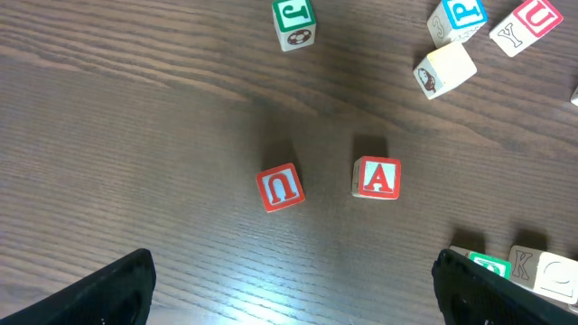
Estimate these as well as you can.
What direction should the gripper shift laterally to get closer to the blue-lettered cube at column 458, row 17? -> Right
which way does the blue-lettered cube at column 458, row 17 move in the image to get to the block at column 277, row 180, up or down? -> Down
Horizontally in the image, is the block at column 277, row 180 on the left or the right of the blue-lettered cube at column 458, row 17? -> Left
